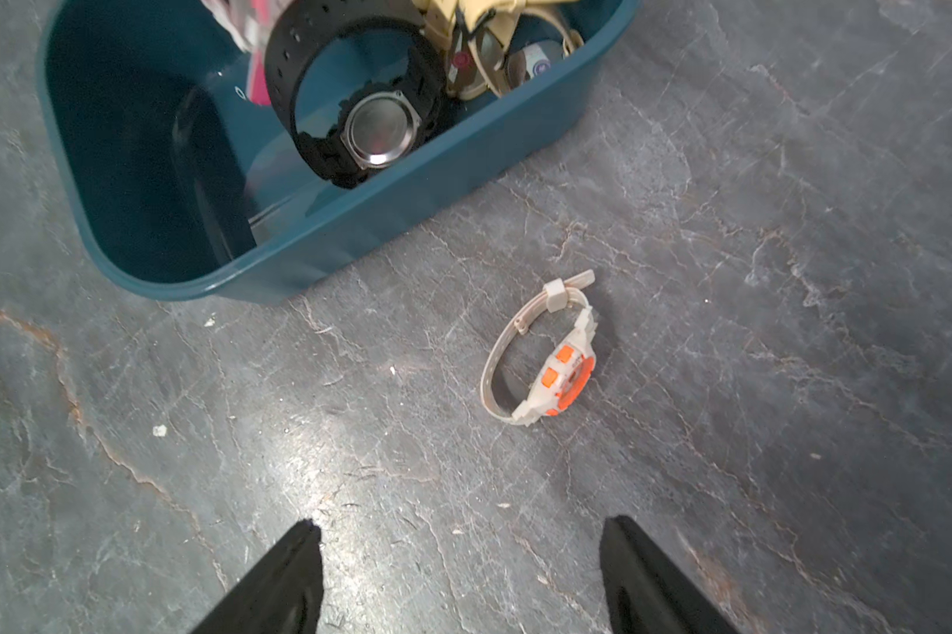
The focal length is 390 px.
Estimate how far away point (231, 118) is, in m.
0.230
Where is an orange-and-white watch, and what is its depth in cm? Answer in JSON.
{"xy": [566, 372], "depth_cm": 15.5}
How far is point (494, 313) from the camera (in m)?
0.194
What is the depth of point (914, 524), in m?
0.160
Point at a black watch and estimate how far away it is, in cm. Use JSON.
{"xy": [391, 116], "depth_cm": 19.8}
